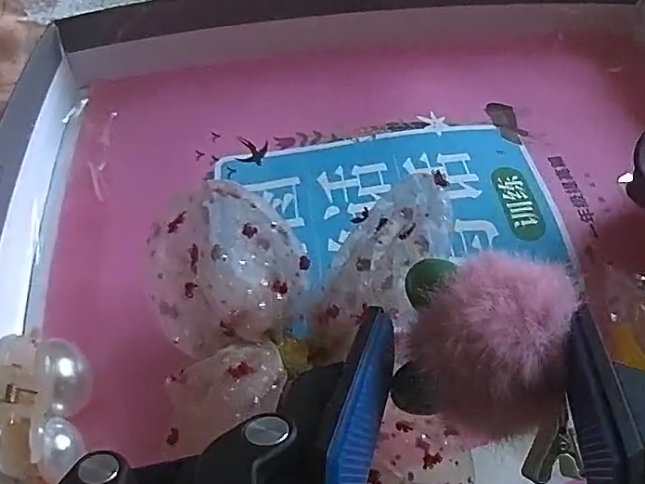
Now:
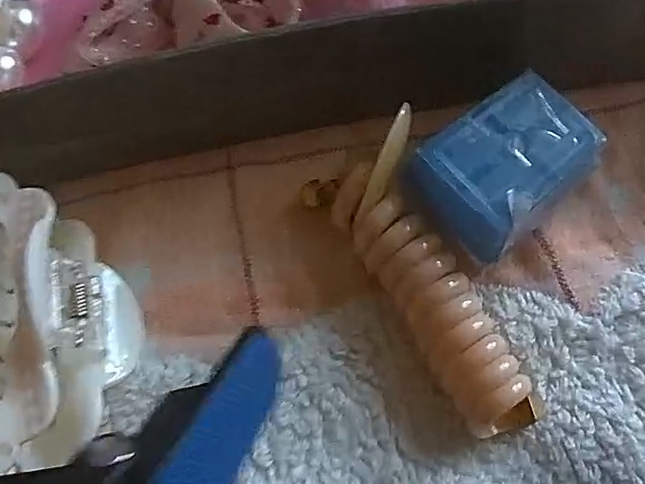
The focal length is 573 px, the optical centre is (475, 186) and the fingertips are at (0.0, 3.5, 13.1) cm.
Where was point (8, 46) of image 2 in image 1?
[57, 416]
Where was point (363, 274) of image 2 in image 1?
out of view
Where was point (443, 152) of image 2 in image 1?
out of view
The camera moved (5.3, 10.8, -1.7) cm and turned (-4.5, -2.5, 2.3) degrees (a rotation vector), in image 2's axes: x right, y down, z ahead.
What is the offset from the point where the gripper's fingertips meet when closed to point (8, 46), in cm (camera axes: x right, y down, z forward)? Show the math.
In image 1: (57, 416)
Lens distortion: too large to triangulate
Depth: about 14.4 cm
Right of the camera: about -16.1 cm
Down from the camera: about -4.8 cm
Offset = (right, down, depth) - fingertips = (-16.1, -4.8, 14.4) - (0.0, 3.5, 13.1) = (-16.1, -8.3, 1.3) cm
Between the fingers? no
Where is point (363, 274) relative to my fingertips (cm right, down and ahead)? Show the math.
In image 1: out of view, so can't triangulate
Depth: about 13.5 cm
Right of the camera = (x - centre x) * depth / focal length = (363 - 475) * 13.5 / 573 = -2.6 cm
Down from the camera = (y - centre y) * depth / focal length = (274 - 186) * 13.5 / 573 = 2.1 cm
Offset = (right, down, depth) - fingertips = (-2.6, 2.1, 13.5) - (0.0, 3.5, 13.1) = (-2.6, -1.4, 0.4) cm
Between the fingers? maybe
